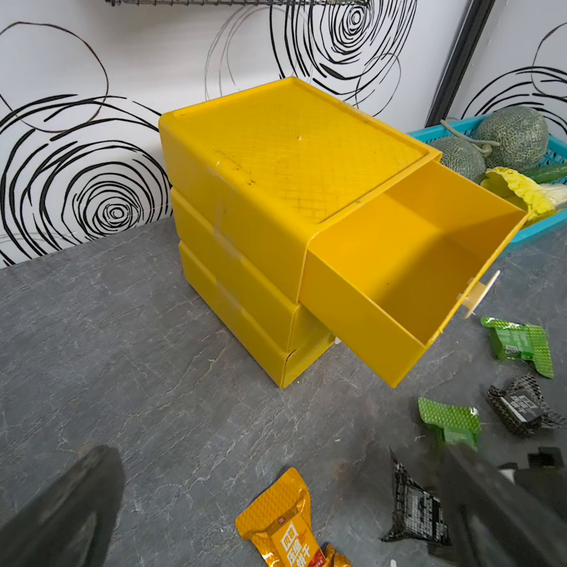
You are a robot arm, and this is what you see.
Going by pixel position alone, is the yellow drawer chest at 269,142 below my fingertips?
No.

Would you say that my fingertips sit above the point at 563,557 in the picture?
Yes.

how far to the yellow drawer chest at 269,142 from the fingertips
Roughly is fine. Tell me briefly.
Distance from the claw tips to the yellow drawer chest at 269,142 is estimated at 11in.

